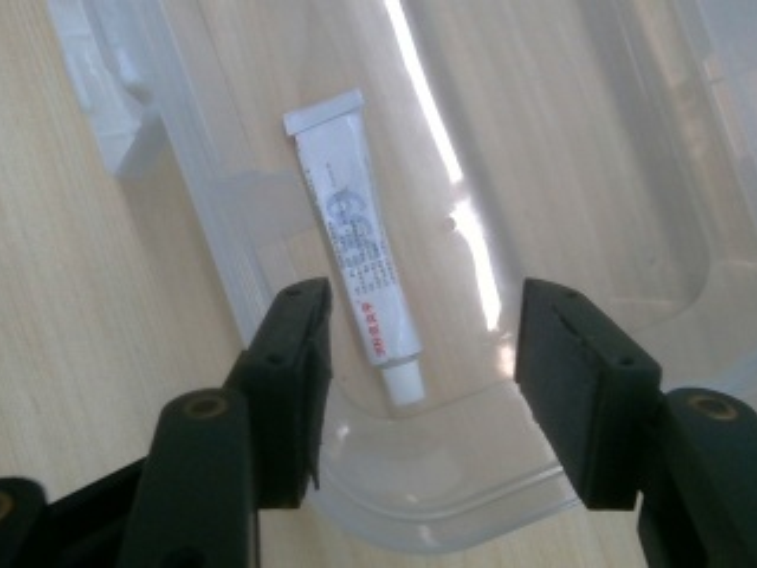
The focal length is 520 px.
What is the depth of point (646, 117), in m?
0.227
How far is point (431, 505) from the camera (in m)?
0.222
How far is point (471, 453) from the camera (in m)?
0.223
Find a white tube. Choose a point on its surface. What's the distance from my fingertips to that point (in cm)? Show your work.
Where the fingertips would meet: pixel (418, 313), depth ≈ 11.2 cm
White tube: pixel (325, 126), depth ≈ 21.4 cm
Forward = object depth − fingertip depth = 21.4 − 11.2 = 10.2 cm
Right of the fingertips ≈ -3.1 cm
Down from the fingertips ≈ -7.2 cm
Total distance = √(forward² + right² + down²) = √(10.2² + (-3.1)² + (-7.2)²) = 12.9 cm
